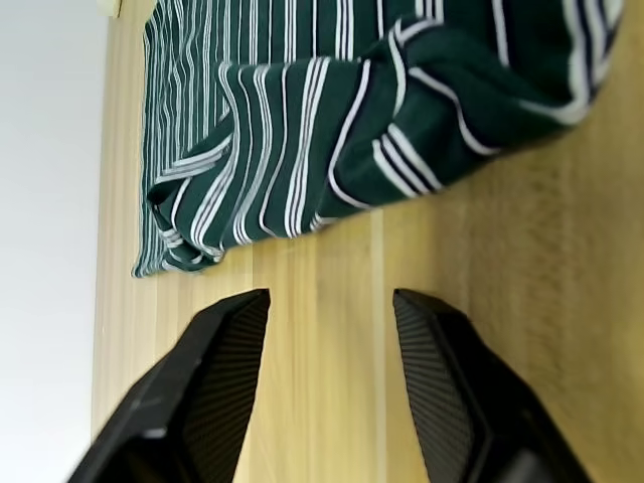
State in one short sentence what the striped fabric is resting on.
The striped fabric is lying on a wooden surface.
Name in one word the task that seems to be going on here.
Folding
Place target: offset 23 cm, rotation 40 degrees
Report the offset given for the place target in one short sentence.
The place target's offset is 23 cm.
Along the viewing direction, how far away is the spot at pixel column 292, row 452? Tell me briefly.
Close to 14.6 cm.
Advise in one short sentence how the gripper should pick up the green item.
Pinch a raised fold of the fabric gently between the two jaws and lift slowly.
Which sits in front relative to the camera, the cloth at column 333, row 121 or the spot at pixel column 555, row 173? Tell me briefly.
Looks like the spot at pixel column 555, row 173.
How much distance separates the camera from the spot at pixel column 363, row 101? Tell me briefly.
Approximately 10.6 cm.
